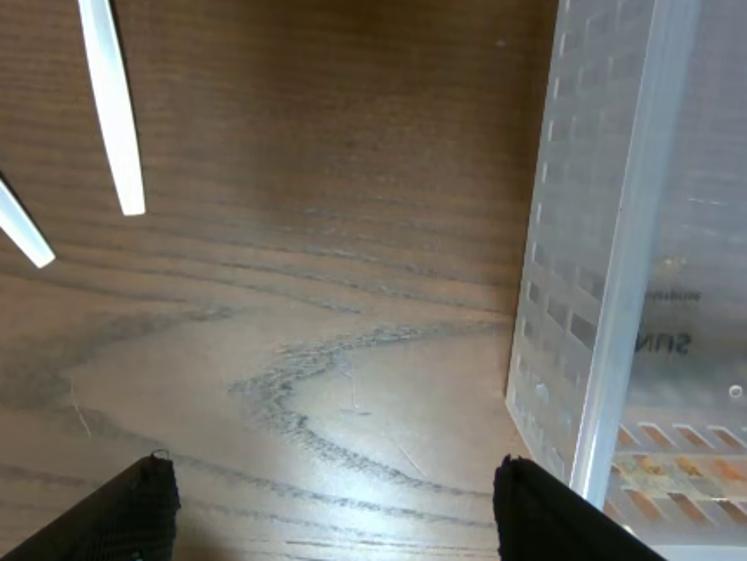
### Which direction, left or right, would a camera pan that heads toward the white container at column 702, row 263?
right

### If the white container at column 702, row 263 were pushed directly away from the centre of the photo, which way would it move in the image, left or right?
right

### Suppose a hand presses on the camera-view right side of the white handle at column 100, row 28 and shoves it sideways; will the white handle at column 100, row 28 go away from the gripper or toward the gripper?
away from the gripper

